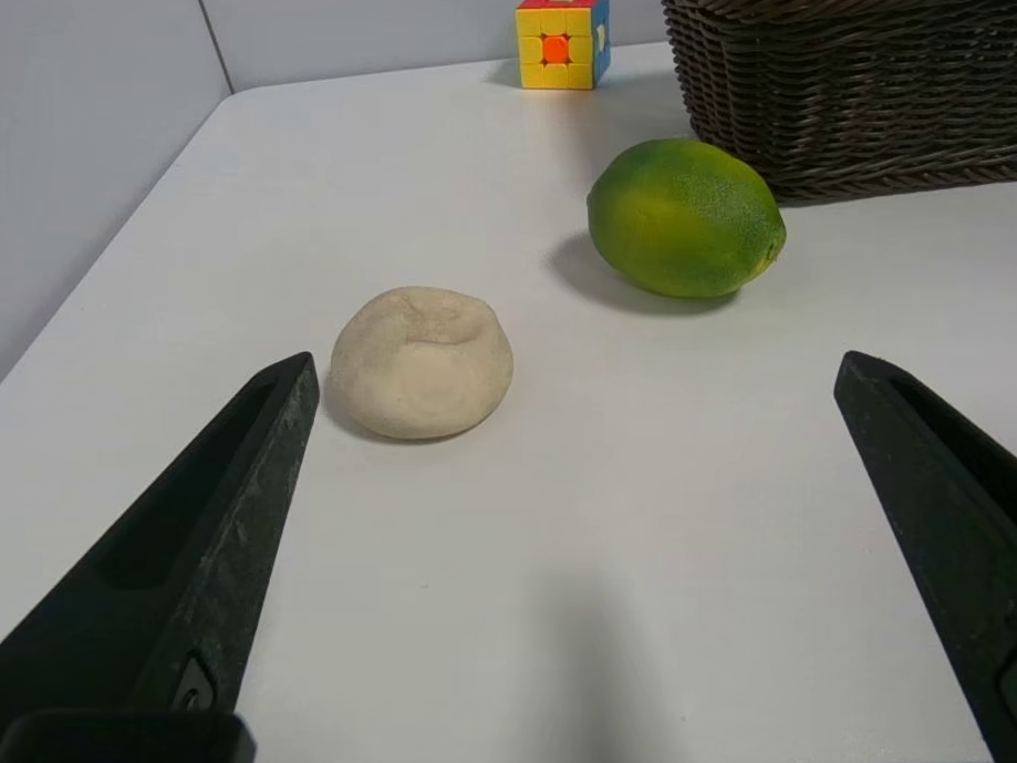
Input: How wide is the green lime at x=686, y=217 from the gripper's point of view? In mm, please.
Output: 73 mm
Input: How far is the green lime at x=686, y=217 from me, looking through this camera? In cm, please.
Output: 27.4 cm
